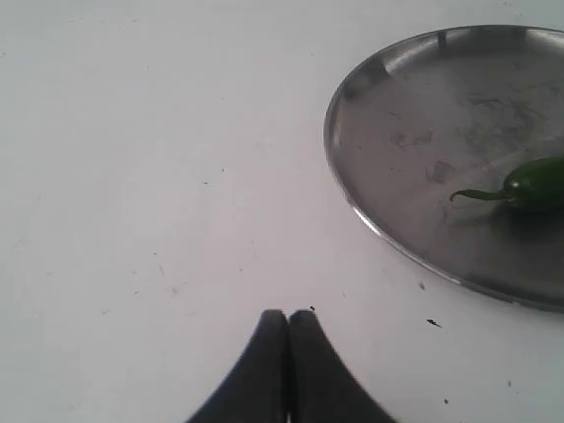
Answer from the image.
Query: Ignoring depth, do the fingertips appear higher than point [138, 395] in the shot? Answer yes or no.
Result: yes
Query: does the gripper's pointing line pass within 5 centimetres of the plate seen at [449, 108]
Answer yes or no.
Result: no
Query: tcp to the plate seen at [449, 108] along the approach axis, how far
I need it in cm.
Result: 24.9 centimetres
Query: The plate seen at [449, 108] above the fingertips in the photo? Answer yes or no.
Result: yes
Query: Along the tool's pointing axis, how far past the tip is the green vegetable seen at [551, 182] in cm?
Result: 15.2 centimetres
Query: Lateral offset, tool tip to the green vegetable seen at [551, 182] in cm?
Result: 14.2 centimetres right
